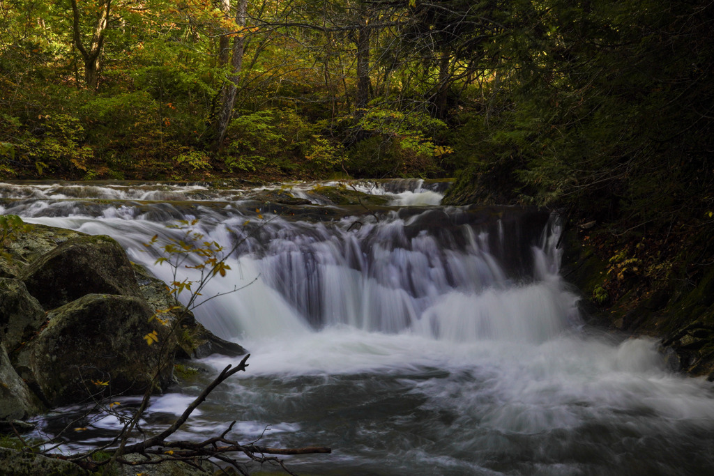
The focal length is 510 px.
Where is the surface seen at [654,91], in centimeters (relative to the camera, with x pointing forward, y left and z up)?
(436, -256, 126)

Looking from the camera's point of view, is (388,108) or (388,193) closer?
(388,108)

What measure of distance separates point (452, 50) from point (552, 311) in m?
3.97

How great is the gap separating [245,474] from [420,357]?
4.07 metres

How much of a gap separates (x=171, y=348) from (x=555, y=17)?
13.4ft

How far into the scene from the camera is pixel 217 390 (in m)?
5.00

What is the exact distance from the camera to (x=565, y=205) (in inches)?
322

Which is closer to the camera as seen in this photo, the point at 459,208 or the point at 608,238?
the point at 608,238

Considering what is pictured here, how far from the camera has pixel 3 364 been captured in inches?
136

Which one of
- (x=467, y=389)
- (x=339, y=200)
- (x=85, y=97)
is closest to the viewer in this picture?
(x=467, y=389)

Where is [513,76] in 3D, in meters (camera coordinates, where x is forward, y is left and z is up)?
(4.77, -1.48, 1.53)

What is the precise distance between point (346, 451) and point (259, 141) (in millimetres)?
15133

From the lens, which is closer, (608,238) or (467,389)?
(467,389)

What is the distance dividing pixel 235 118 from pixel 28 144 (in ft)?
22.3

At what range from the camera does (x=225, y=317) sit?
6914 millimetres

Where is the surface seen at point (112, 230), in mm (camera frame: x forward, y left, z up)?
(7668, 3708, 116)

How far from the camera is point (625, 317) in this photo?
247 inches

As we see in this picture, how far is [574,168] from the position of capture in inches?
217

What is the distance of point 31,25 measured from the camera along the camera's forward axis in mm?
16266

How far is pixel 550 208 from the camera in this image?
8.38 metres

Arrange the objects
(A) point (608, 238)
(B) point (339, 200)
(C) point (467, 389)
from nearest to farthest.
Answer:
(C) point (467, 389)
(A) point (608, 238)
(B) point (339, 200)

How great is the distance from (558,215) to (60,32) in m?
18.5

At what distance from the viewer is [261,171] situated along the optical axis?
1719 centimetres
